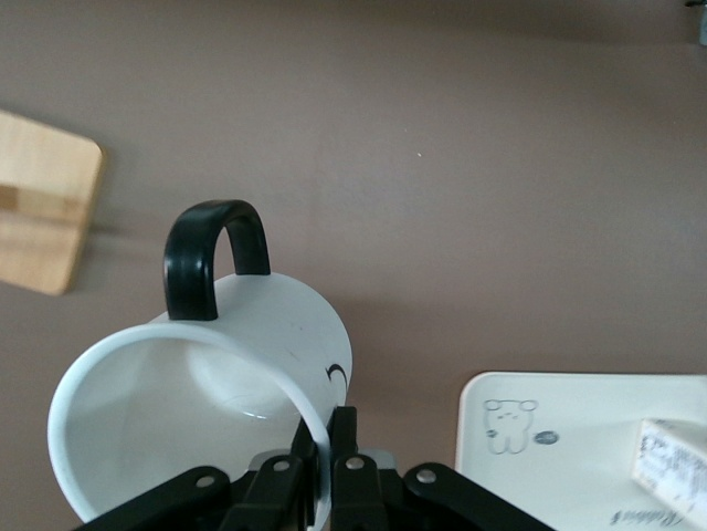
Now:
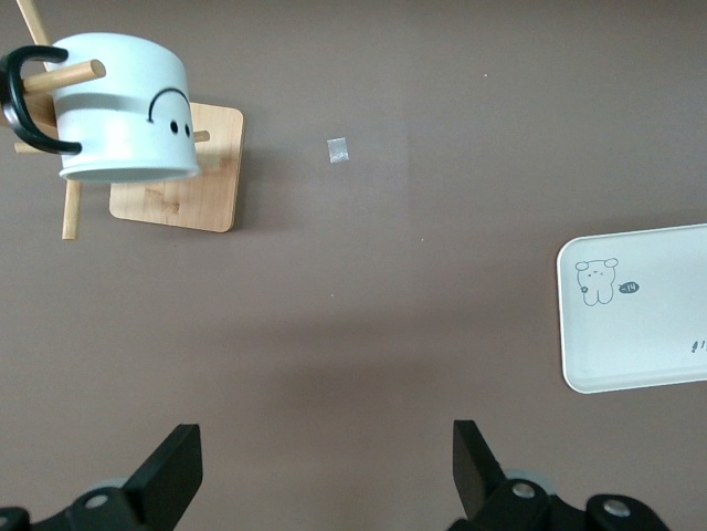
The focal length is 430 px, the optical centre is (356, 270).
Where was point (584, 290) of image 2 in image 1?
[492, 434]
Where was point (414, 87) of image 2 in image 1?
[324, 156]
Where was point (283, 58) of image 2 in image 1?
[166, 90]
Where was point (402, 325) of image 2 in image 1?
hidden
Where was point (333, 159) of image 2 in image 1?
hidden
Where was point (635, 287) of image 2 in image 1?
[554, 437]
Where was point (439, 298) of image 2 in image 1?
hidden
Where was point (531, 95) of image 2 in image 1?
[465, 191]
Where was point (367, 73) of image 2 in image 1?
[268, 128]
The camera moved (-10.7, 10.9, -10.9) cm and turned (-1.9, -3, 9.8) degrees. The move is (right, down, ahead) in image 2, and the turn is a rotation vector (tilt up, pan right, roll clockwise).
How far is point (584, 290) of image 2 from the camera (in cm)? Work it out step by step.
Match in image 1: (492, 434)
Lens distortion: small
With the camera's turn undone = (492, 434) rotated by (1.9, 3, -9.8) degrees = (541, 393)
Shift in y = 393 − 290 = 103 px
Pixels from centre = 393 − 270 = 123 px
Depth = (focal length × move down − pixels from centre × move ahead) / shift = (430 × 10.9 − 123 × (-10.9)) / 103 = (4687 − (-1340.7)) / 103 = 6027.7 / 103 = 58.5 cm
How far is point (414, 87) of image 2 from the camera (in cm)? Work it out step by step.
Match in image 1: (324, 156)
Lens distortion: small
With the camera's turn undone = (324, 156) rotated by (1.9, 3, -9.8) degrees = (326, 146)
Shift in x = 326 − 414 = -88 px
Pixels from centre = 326 − 356 = -30 px
Depth = (focal length × move right − pixels from centre × move ahead) / shift = (430 × (-10.7) − (-30) × (-10.9)) / (-88) = (-4601 − 327) / (-88) = -4928 / (-88) = 56.0 cm
